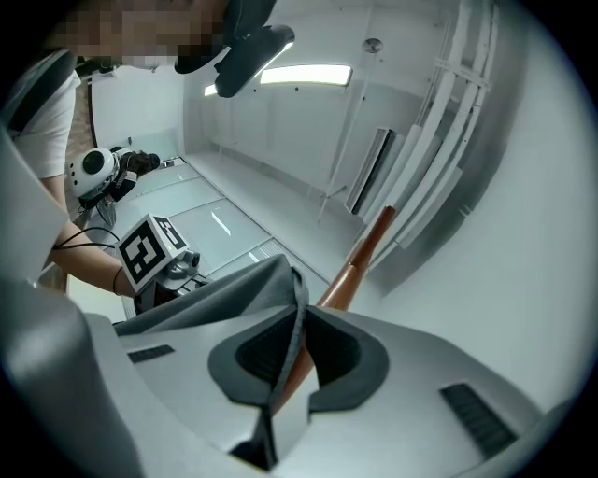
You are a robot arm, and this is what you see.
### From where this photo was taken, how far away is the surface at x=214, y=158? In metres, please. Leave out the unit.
2.474

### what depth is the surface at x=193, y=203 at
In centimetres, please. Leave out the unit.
146.4

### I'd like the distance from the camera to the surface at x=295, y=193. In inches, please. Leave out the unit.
85.0

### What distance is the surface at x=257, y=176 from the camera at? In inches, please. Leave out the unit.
89.3

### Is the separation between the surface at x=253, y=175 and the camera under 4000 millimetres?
Yep.

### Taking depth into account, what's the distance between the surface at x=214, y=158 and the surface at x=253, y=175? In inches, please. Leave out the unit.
47.0

